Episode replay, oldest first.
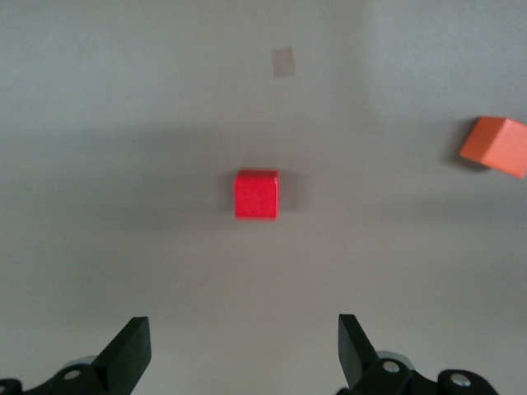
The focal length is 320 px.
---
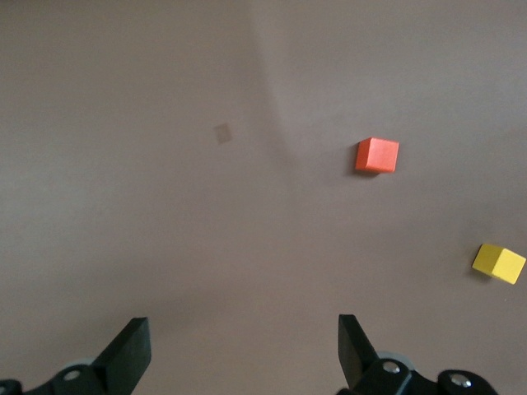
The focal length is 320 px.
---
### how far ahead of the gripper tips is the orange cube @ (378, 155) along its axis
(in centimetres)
Approx. 36 cm.

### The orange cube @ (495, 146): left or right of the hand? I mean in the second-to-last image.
The orange cube @ (495, 146)? right.

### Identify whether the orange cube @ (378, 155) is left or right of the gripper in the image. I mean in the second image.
Pretty sure it's right.

